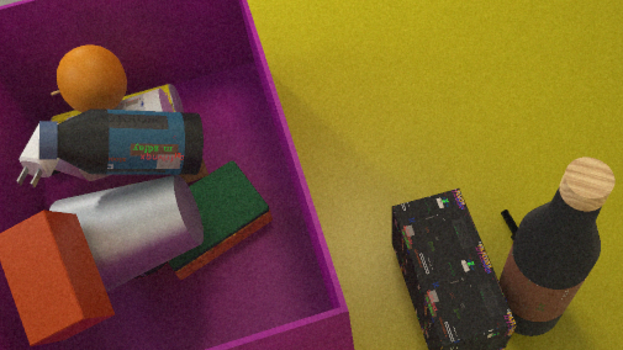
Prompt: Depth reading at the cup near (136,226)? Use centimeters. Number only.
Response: 54.7

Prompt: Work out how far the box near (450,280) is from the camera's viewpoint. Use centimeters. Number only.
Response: 56.4

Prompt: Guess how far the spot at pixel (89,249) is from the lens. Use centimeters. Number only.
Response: 53.4

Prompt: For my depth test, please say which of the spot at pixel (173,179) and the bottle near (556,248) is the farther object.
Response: spot at pixel (173,179)

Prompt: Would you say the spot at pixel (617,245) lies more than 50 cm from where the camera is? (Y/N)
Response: Y

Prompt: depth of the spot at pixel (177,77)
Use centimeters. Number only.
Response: 78.3

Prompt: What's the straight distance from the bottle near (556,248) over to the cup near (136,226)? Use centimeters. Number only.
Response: 31.7

